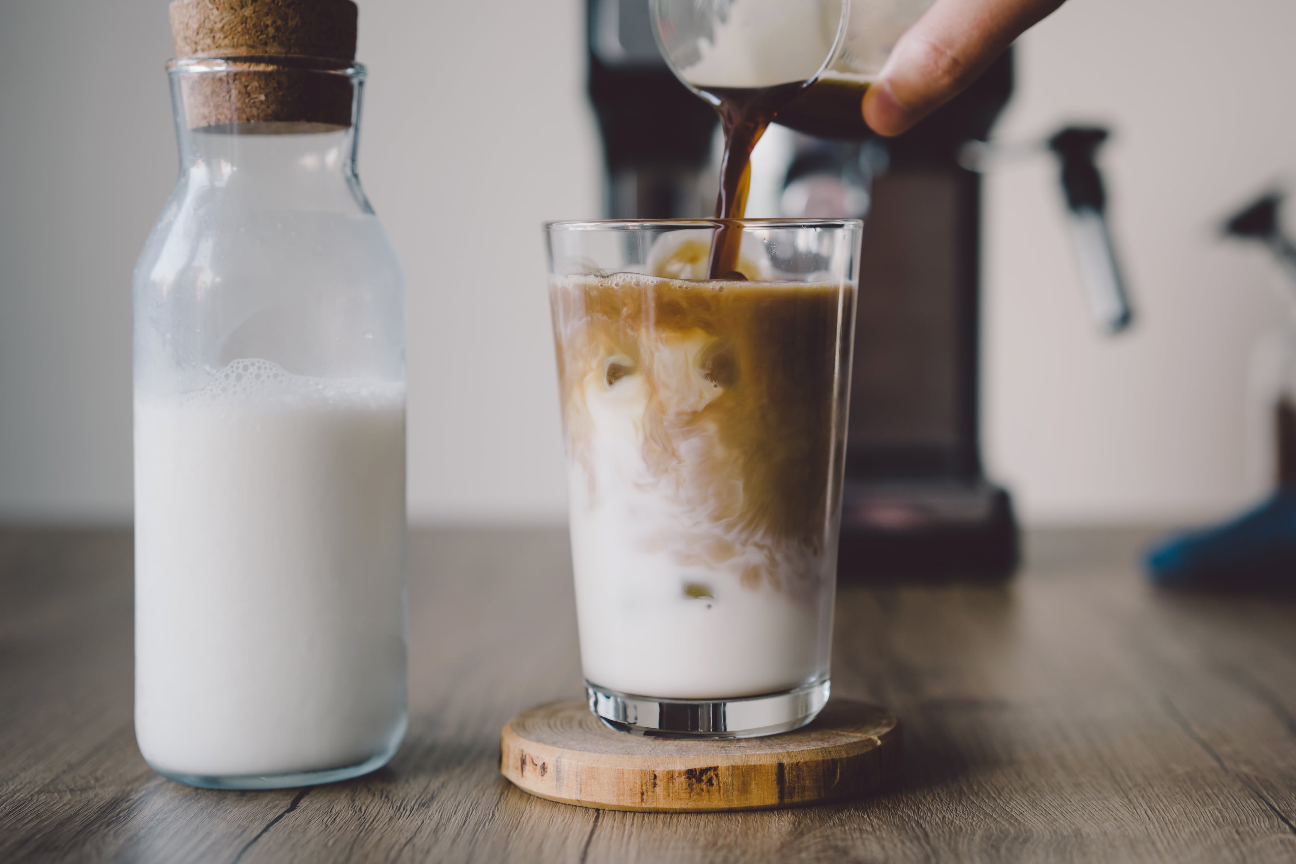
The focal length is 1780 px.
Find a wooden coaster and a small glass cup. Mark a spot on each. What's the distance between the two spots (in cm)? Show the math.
Wooden coaster: pixel (700, 765), depth ≈ 45.0 cm
Small glass cup: pixel (706, 468), depth ≈ 46.1 cm
Gap in the image plane ≈ 7.4 cm
Depth gap = 46.1 - 45.0 = 1.1 cm
Straight-line distance = √(gap in the image plane² + depth gap²) = √(7.4² + 1.1²) = 7.5 cm
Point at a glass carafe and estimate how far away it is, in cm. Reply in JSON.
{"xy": [269, 441], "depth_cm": 45.6}
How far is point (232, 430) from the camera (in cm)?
45.6
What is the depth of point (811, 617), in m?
0.477
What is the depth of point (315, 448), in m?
0.459
